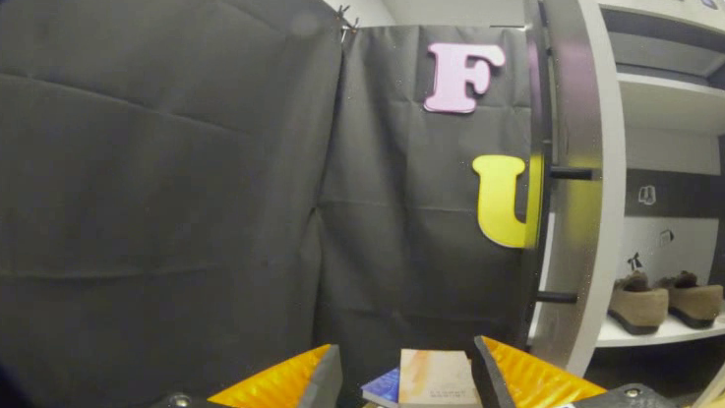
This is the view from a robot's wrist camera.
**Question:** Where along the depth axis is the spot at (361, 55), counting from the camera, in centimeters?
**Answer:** Around 103.0 cm

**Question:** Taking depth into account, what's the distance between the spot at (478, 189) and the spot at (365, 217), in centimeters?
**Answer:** Around 37.0 cm

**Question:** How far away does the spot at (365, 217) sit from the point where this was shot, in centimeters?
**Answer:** Around 101.1 cm

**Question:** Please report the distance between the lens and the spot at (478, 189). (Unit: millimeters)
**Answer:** Around 898 mm

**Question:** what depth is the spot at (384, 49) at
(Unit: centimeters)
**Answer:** Around 100.3 cm

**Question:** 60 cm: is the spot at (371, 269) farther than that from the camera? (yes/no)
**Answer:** Yes

